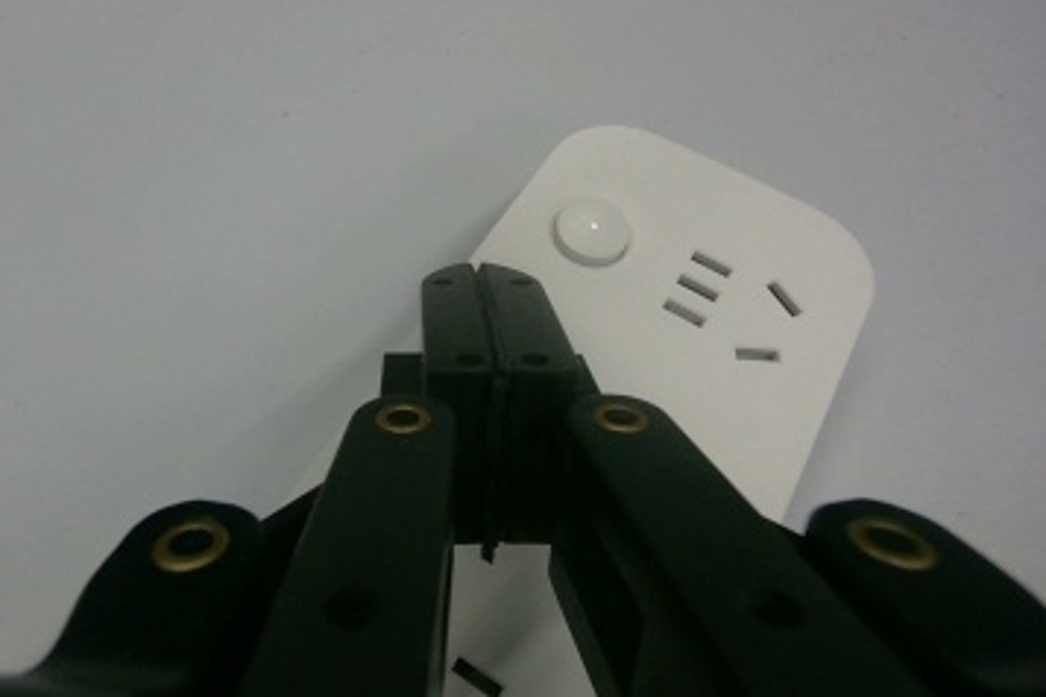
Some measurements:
The camera is separated from the strip at pixel (x=719, y=338) by 11.4 centimeters.
Width-wise, the round domed button at pixel (x=593, y=229) comes in at 1.4 centimeters.
